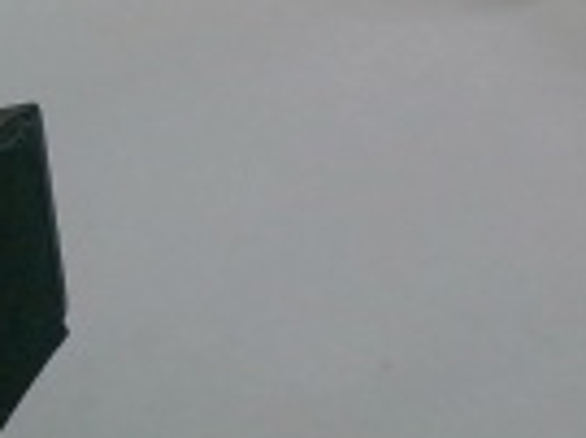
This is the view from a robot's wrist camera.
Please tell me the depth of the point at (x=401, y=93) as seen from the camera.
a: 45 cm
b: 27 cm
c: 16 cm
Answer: b
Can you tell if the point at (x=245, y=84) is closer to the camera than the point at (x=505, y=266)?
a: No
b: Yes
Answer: a
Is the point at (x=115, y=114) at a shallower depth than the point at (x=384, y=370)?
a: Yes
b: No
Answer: b
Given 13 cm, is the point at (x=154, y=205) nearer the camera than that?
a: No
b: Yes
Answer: a
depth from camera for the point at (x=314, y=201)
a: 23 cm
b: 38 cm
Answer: a
